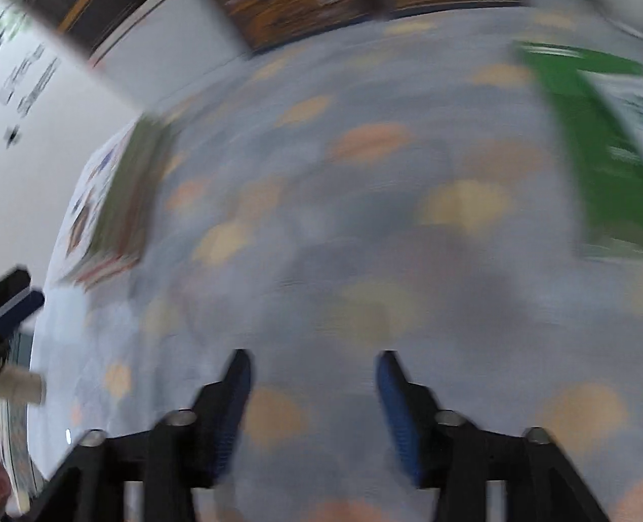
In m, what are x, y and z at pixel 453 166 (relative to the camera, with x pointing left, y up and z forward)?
(-0.087, 0.063, 0.186)

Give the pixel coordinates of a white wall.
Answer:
(30, 133)

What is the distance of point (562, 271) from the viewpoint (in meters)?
0.134

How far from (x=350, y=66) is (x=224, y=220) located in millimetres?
203

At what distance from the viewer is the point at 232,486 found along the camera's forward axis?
0.535 ft

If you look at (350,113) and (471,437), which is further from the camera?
(350,113)

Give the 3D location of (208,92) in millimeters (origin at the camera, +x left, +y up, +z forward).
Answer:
(167, 257, 399)

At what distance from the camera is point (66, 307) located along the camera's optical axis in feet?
1.190

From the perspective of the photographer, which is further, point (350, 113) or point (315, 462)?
point (350, 113)

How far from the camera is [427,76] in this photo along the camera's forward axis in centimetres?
22.7

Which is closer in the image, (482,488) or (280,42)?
(482,488)

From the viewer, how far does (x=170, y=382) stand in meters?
0.217

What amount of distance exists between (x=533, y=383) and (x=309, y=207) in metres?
0.182

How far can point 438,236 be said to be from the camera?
0.174 metres

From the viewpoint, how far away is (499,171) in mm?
171

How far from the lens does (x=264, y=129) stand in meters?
0.285

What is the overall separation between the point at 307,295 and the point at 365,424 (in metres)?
0.086

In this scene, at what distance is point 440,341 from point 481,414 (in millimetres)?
45
